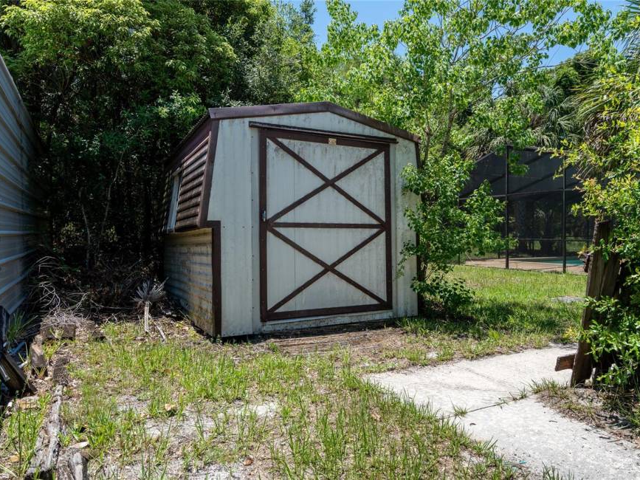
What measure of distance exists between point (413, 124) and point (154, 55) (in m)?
5.51

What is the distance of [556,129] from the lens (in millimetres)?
17297

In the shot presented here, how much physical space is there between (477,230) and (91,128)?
7364 millimetres

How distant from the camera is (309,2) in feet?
73.2

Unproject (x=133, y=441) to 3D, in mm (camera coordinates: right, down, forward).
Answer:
(-1063, 1151, 2585)

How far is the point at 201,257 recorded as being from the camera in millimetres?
5916

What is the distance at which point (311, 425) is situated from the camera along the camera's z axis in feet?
9.27

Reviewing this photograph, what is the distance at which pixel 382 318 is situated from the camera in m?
6.30

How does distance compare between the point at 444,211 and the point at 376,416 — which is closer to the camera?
the point at 376,416

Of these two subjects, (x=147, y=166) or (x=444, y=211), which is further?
(x=147, y=166)

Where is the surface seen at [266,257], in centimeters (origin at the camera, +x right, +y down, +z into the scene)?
(-65, 21, 557)

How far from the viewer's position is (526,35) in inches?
279

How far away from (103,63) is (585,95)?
8159 millimetres

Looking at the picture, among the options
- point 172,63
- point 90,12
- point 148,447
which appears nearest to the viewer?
point 148,447

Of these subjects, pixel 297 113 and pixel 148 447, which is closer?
pixel 148 447

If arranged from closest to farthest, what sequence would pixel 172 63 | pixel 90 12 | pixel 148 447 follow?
pixel 148 447 < pixel 90 12 < pixel 172 63

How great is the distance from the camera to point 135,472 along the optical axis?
2298mm

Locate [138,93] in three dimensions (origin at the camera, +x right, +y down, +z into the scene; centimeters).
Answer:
(-375, -303, 939)

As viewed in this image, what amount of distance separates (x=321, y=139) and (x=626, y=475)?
187 inches

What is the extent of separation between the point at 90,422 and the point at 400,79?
6441 millimetres

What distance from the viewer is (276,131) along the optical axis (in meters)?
5.67

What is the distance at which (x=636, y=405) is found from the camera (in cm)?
298

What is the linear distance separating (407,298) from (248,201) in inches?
105
